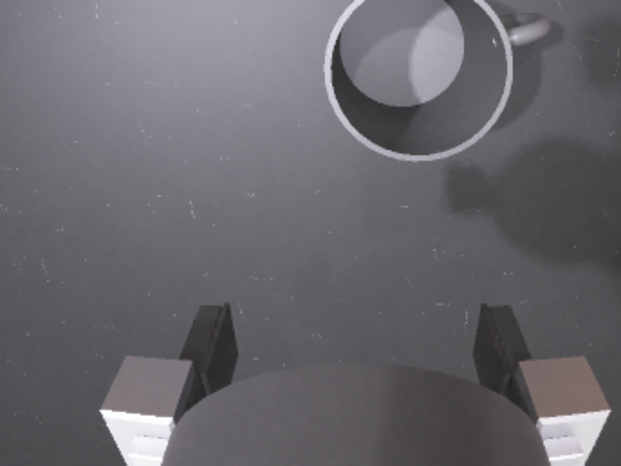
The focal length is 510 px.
(1) how far away is point column 78, row 47 from the camera in this shot
Measure in centimetres. Answer in JSON.
Solution: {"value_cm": 33.8}
(2) Could you check which is nearer to the camera, point column 455, row 55 or point column 309, row 307? Answer in JSON.
Solution: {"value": "point column 455, row 55"}
(3) What is the depth value of point column 82, row 264 in centimetres? Answer in JSON.
Solution: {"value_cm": 42.4}
(4) The mug located at column 423, row 65 is how far from point column 82, row 264 in centimetres? Answer in JSON.
Solution: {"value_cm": 32.6}
